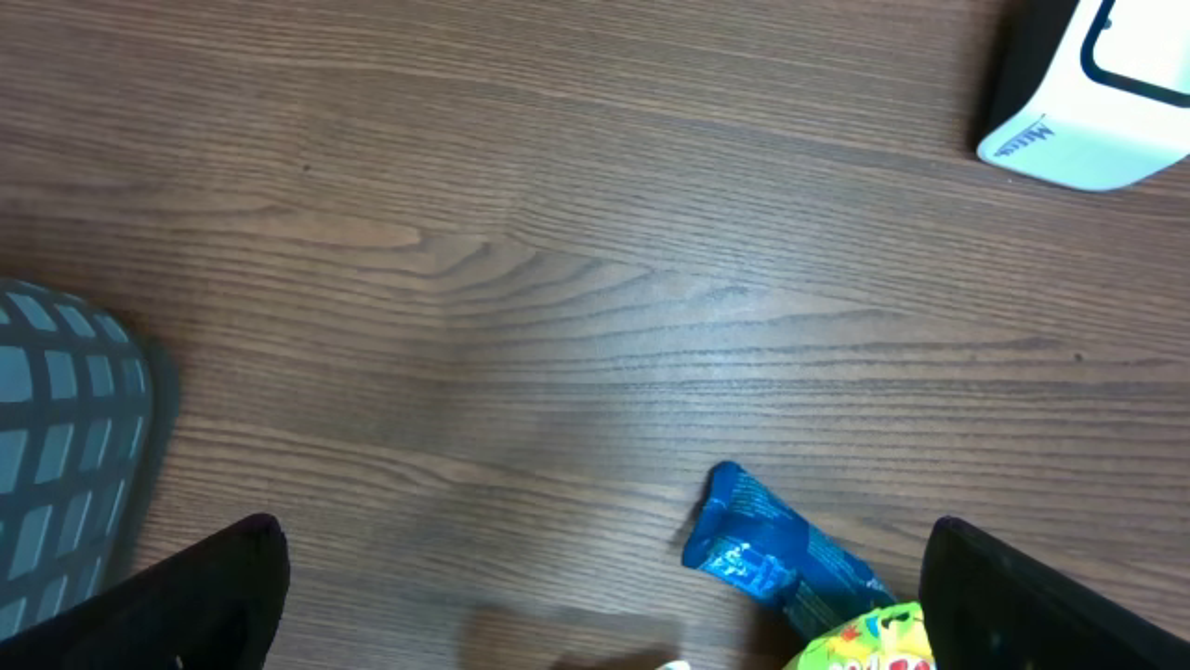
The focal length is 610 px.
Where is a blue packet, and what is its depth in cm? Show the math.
Position in the image: (753, 542)
Endpoints: (755, 597), (811, 525)
Span in the image = sqrt((811 - 755)^2 + (597 - 525)^2) = 91 px
True span ≈ 4.8 cm
Distance from the camera = focal length * true span / span in the image = 610 * 4.8 / 91 = 32.2 cm
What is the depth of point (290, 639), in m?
0.33
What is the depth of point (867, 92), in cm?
35.5
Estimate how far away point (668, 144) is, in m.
0.35
